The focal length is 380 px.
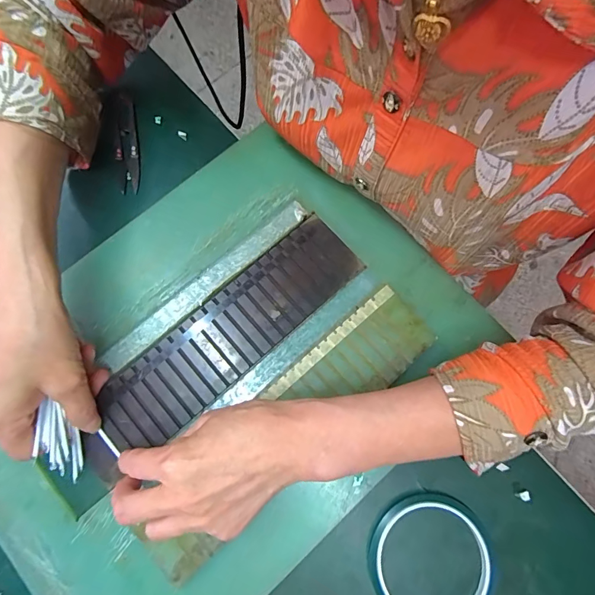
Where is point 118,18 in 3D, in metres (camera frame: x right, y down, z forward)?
(-0.131, -0.205, 0.280)

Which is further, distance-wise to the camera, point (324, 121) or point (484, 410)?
point (324, 121)

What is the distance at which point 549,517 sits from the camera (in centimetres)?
29.4

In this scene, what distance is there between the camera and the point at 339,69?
237mm

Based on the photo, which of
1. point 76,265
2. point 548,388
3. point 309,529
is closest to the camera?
point 548,388

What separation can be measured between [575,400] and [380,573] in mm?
181

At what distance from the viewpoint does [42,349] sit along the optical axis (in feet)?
0.779

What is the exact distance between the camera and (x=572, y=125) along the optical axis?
0.175 m

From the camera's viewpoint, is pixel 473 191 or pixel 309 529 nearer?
pixel 473 191

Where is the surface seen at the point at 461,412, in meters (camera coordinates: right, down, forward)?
(0.099, 0.070, 0.231)

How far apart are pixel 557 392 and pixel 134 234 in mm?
336

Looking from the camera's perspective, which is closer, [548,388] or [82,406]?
[548,388]

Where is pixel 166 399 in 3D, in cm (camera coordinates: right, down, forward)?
(-10.4, 8.1, 30.5)

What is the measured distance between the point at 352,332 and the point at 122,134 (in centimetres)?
28.3

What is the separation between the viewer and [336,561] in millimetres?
281

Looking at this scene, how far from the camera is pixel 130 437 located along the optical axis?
0.972 ft

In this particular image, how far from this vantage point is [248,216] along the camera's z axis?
1.118 ft

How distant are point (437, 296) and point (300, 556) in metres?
0.231

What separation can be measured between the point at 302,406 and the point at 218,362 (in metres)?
0.092

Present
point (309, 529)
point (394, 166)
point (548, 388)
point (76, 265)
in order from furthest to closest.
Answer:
point (76, 265)
point (309, 529)
point (394, 166)
point (548, 388)

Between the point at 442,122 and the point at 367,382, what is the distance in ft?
0.627

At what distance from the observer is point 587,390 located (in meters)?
0.221

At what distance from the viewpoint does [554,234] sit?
262mm
